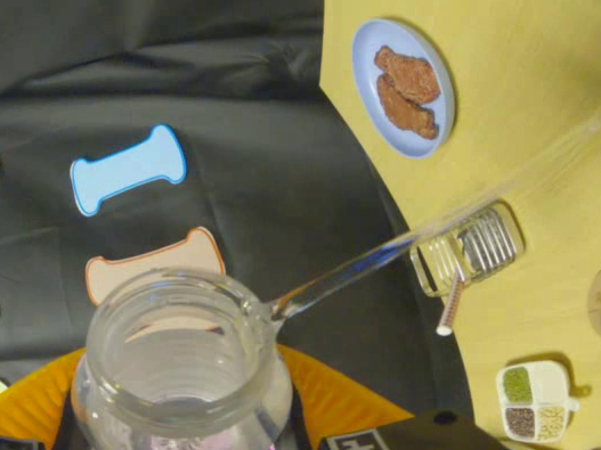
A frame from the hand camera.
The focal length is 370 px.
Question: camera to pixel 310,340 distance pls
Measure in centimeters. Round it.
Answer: roughly 65 cm

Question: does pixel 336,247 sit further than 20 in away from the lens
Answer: yes

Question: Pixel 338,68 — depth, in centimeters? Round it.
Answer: roughly 64 cm

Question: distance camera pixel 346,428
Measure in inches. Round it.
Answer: roughly 4 in

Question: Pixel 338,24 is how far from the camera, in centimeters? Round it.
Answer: roughly 56 cm

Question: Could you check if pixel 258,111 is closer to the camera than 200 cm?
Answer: yes

